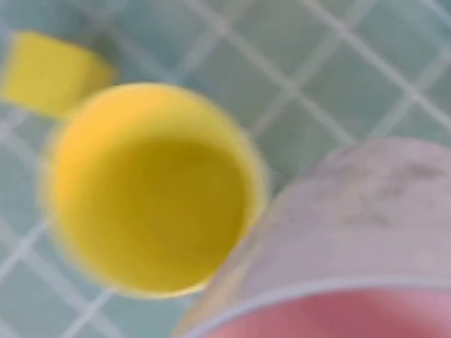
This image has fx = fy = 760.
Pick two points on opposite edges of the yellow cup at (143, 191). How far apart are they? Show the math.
True span: about 8.0 cm
Endpoints: (84, 268), (212, 104)
Apparent span = sqrt((212 - 84)^2 + (268 - 104)^2) = 208 px
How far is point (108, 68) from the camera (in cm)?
38.5
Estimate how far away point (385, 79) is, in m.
0.407
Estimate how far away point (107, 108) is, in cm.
29.0
